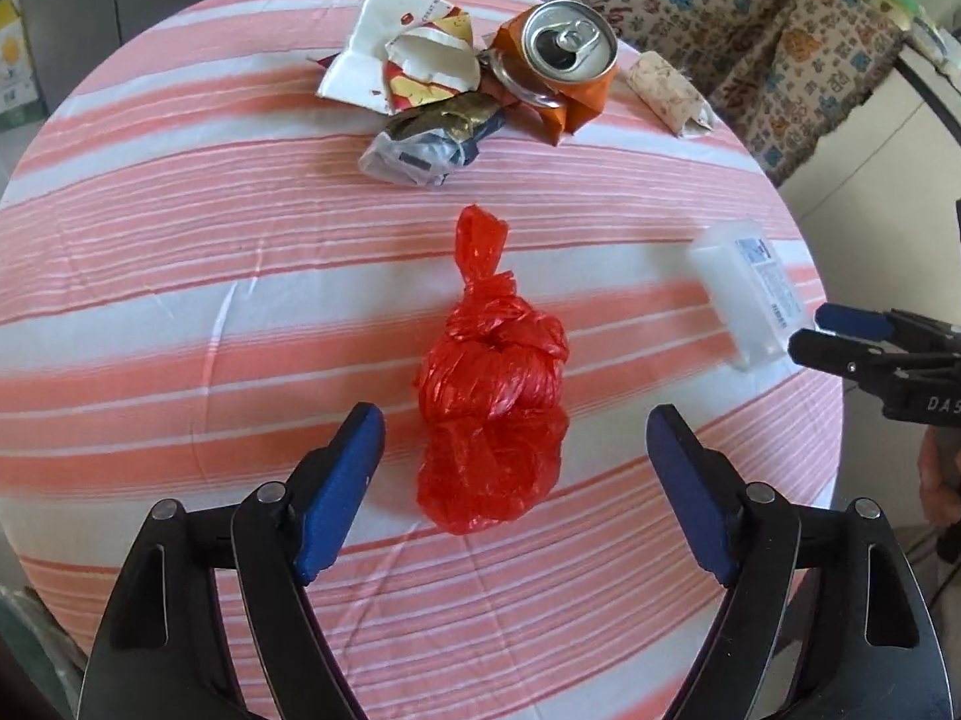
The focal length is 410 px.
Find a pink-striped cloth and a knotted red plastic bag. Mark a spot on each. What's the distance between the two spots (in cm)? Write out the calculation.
Pink-striped cloth: pixel (202, 283), depth ≈ 12.9 cm
Knotted red plastic bag: pixel (489, 381), depth ≈ 11.1 cm
Difference across the image ≈ 12.1 cm
Depth difference = 12.9 − 11.1 = 1.8 cm
Total distance = √(difference across the image² + depth difference²) = √(12.1² + 1.8²) = 12.2 cm
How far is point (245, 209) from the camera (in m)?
0.150
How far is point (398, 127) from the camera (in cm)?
17.1
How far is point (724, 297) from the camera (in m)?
0.213
